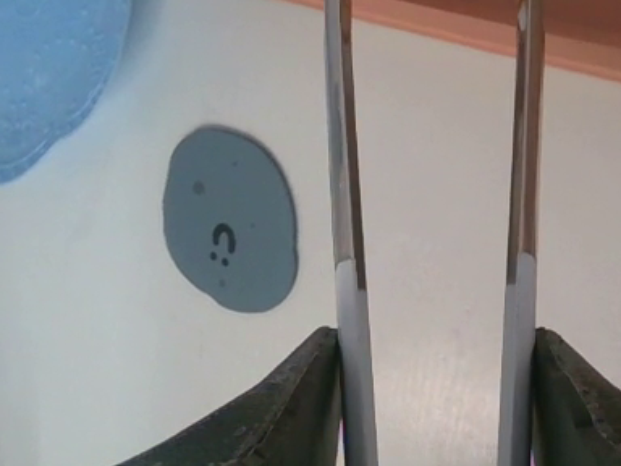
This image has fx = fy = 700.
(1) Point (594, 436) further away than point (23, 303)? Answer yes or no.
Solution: No
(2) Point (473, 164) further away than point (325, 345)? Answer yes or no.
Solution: Yes
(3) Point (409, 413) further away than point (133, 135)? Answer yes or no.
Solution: No
